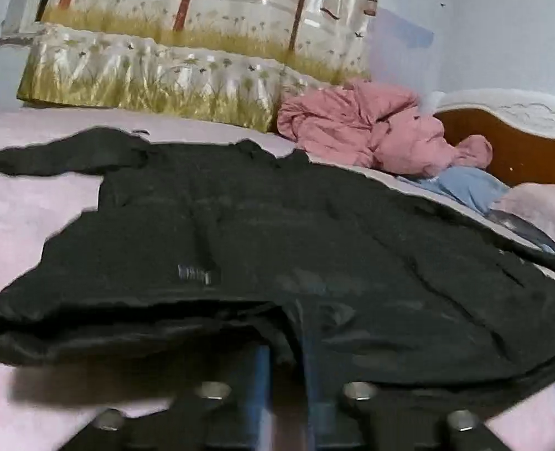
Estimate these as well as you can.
**Do you think the point at x=158, y=138 or the point at x=172, y=390 is closer to the camera?**
The point at x=172, y=390.

**Compute the depth of the point at x=187, y=325 in camera coordinates.**
Approximately 12.1 centimetres.

**What distance is there between the point at x=363, y=43 and the point at x=158, y=138?**
Approximately 118.3 centimetres.

**does the camera sit more than 70 centimetres from the point at x=515, y=133
(yes/no)**
Yes.

**distance camera the point at x=434, y=66**
Approximately 160.7 centimetres.

**How far is the point at x=446, y=70 from me, looking through this camera?**
Approximately 158.0 centimetres.

